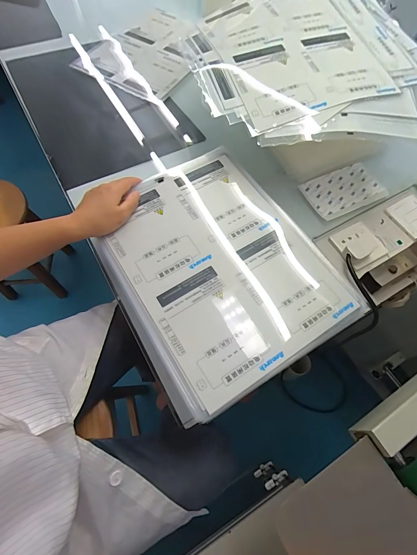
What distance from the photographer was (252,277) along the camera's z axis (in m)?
0.459

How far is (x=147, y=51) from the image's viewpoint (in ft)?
3.117

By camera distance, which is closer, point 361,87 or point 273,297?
point 273,297

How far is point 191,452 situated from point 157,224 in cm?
40.5

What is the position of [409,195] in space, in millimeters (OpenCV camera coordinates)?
(447, -183, 659)

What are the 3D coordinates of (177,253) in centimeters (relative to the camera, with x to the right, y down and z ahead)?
(-5.0, -3.8, 47.9)

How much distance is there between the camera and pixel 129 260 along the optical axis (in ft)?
1.563

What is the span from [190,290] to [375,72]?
0.516 metres

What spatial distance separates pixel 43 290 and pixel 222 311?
134.6cm

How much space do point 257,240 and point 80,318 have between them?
0.380 metres

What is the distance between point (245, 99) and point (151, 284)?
36.1 centimetres

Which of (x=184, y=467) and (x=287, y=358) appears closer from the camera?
(x=287, y=358)

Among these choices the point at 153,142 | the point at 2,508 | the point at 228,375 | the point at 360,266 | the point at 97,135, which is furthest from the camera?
the point at 153,142

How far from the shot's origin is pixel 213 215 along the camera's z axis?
20.01 inches

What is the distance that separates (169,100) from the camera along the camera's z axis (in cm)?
82.0

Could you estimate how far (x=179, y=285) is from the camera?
45.3 centimetres

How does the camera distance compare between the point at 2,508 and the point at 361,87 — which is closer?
the point at 2,508

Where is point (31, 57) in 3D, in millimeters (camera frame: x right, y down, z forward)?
(-522, -651, 896)

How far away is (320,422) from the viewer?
3.361 ft

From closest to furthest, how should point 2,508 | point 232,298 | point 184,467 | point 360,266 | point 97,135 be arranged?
point 2,508 → point 232,298 → point 184,467 → point 360,266 → point 97,135

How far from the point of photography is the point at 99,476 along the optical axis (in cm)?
42.4

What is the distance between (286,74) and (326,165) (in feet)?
0.651

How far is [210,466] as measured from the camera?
0.514 meters
